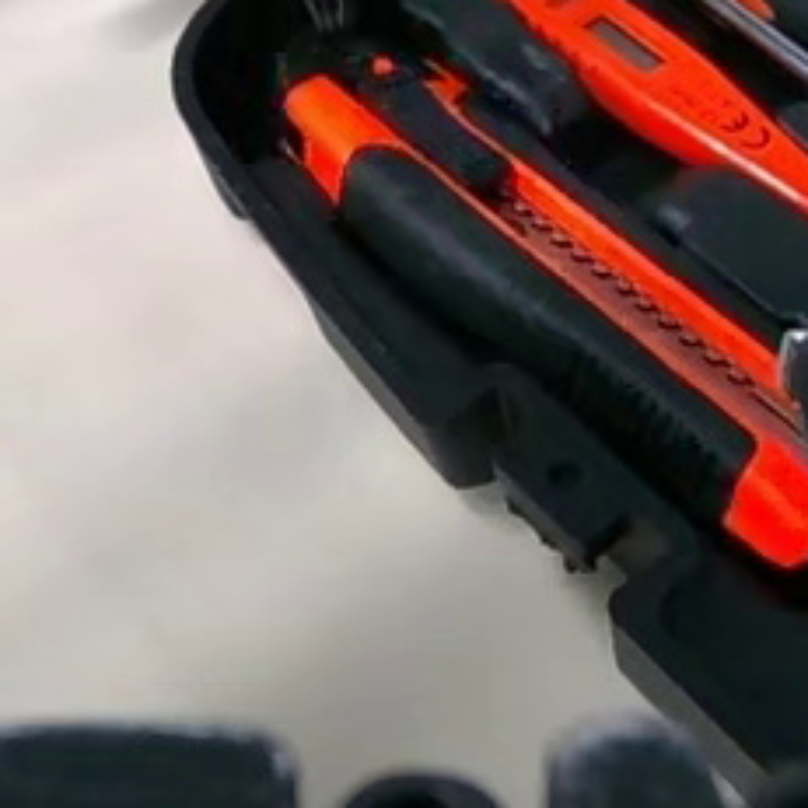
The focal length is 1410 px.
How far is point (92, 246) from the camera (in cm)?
26.8
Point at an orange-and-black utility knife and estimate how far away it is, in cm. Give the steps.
Pixel: (484, 236)
Edges: (521, 362), (625, 240)
Apparent size = √((625 - 521)² + (362 - 240)²) = 160 px
True size ≈ 2.6 cm
Depth = focal length · true size / apparent size = 1410 · 2.6 / 160 = 22.9 cm
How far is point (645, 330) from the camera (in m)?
0.207
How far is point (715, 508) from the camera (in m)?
0.191
